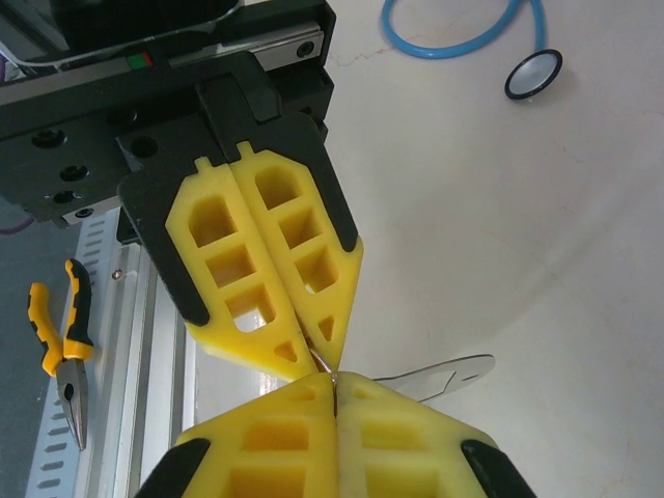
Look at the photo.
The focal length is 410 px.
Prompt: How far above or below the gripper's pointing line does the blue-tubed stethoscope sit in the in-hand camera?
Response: 2.2 in up

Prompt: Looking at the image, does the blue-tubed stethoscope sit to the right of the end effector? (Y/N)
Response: Y

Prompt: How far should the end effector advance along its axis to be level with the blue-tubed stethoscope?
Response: 11.3 in

